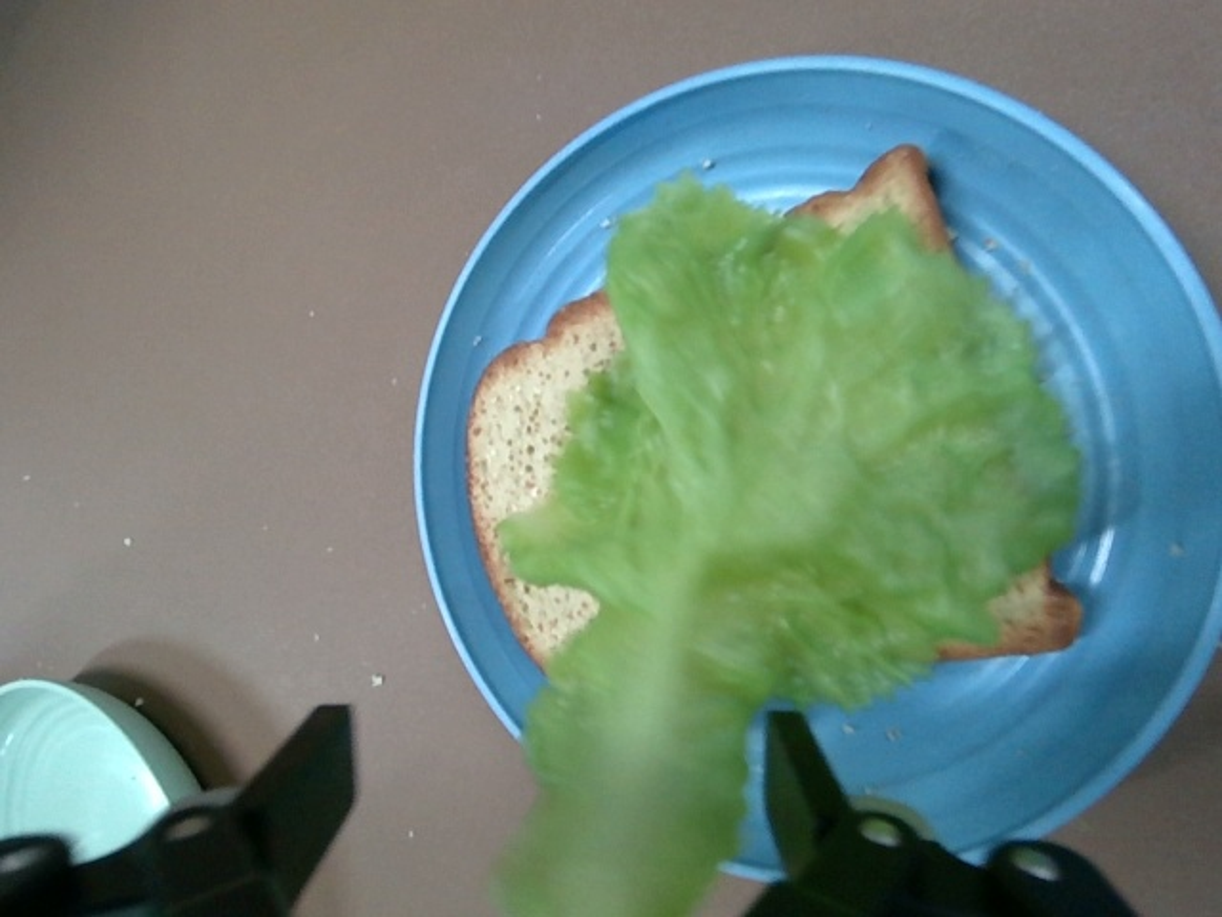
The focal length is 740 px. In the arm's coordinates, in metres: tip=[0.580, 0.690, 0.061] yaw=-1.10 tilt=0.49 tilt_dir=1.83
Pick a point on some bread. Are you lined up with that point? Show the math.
Bread: at (527, 478)
Spot straight below the gripper: (580, 721)
Gap right in the image: about -0.032 m
Gap up in the image: about 0.054 m
Image right, in the arm's axes = (cos(yaw), sin(yaw)) = (cos(-1.10), sin(-1.10)) = (0.454, -0.891)
Image up, in the arm's axes = (-sin(yaw), cos(yaw)) = (0.891, 0.454)
Move = gap right * image right + gap up * image up = -0.032 * (0.454, -0.891) + 0.054 * (0.891, 0.454) = (0.034, 0.053) m
Target = tip + move = (0.580, 0.690) + (0.034, 0.053) = (0.614, 0.743) m
Distance to move = sqrt(0.034^2 + 0.053^2) = 0.063 m
Lined up (within 0.02 m)? 0.063 >= 0.02, so no
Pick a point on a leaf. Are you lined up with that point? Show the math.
Leaf: at (823, 478)
Spot straight below the gripper: (580, 721)
Gap right in the image: about 0.053 m
Gap up in the image: about 0.055 m
Image right, in the arm's axes = (cos(yaw), sin(yaw)) = (cos(-1.10), sin(-1.10)) = (0.454, -0.891)
Image up, in the arm's axes = (-sin(yaw), cos(yaw)) = (0.891, 0.454)
Move = gap right * image right + gap up * image up = 0.053 * (0.454, -0.891) + 0.055 * (0.891, 0.454) = (0.073, -0.022) m
Target = tip + move = (0.580, 0.690) + (0.073, -0.022) = (0.653, 0.668) m
Distance to move = sqrt(0.073^2 + (-0.022)^2) = 0.076 m
Lined up (within 0.02 m)? 0.076 >= 0.02, so no
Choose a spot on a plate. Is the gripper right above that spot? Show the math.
Plate: at (1146, 249)
Spot straight below the gripper: (580, 721)
Gap right in the image: about 0.113 m
Gap up in the image: about 0.101 m
Image right, in the arm's axes = (cos(yaw), sin(yaw)) = (cos(-1.10), sin(-1.10)) = (0.454, -0.891)
Image up, in the arm's axes = (-sin(yaw), cos(yaw)) = (0.891, 0.454)
Move = gap right * image right + gap up * image up = 0.113 * (0.454, -0.891) + 0.101 * (0.891, 0.454) = (0.141, -0.055) m
Target = tip + move = (0.580, 0.690) + (0.141, -0.055) = (0.721, 0.635) m
Distance to move = sqrt(0.141^2 + (-0.055)^2) = 0.151 m
Lined up (within 0.02 m)? 0.151 >= 0.02, so no
